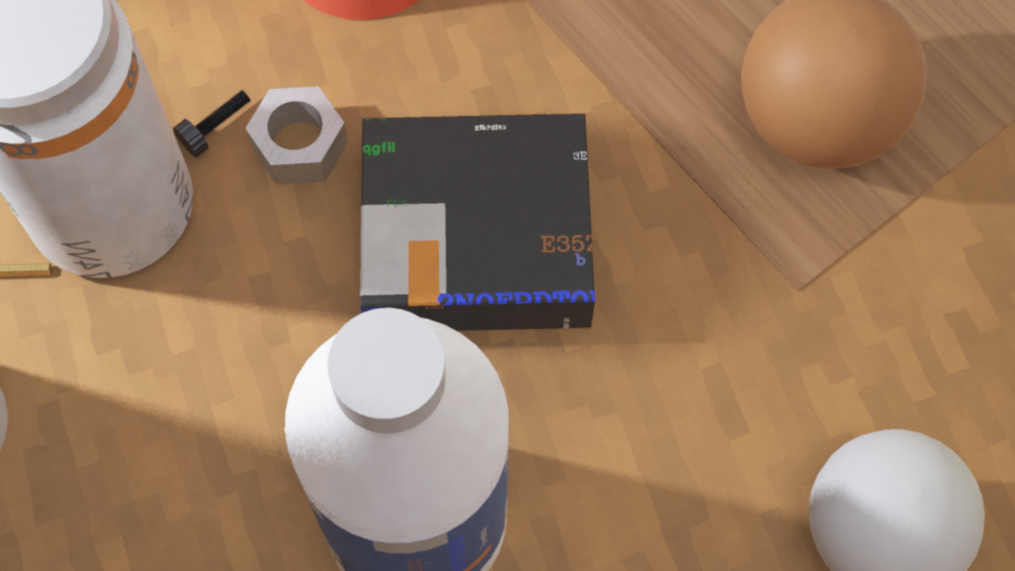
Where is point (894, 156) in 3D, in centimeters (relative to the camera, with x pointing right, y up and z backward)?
(14.8, 4.9, -60.8)

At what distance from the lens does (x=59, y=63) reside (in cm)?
47.0

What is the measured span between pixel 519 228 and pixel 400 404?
175mm

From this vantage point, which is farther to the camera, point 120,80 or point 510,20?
point 510,20

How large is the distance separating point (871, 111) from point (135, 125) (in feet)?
0.826

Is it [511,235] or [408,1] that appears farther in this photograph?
[408,1]

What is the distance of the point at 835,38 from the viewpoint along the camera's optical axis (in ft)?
1.808

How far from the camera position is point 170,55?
62.4 cm

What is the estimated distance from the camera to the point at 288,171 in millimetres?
593

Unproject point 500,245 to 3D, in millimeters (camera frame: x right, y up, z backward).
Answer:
(-2, 14, -563)

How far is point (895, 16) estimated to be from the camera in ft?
1.845

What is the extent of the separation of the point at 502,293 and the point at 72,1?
17.5 centimetres

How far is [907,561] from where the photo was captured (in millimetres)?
500

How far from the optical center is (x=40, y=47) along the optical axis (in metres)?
0.472

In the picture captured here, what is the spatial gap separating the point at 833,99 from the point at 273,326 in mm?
217

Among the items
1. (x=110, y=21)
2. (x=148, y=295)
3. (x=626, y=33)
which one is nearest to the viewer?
(x=110, y=21)

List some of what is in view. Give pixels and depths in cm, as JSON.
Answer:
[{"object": "ball", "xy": [833, 80], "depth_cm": 55.0}, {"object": "bolt", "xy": [208, 124], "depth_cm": 60.2}]

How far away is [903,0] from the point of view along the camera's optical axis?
2.081ft
